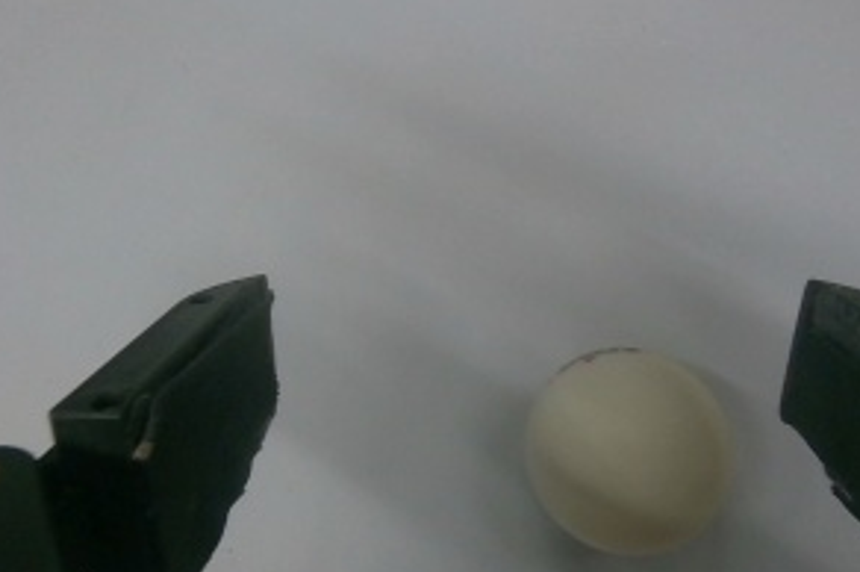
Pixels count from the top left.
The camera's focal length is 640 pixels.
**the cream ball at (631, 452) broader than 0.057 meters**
no

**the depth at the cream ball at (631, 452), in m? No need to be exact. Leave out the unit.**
0.11

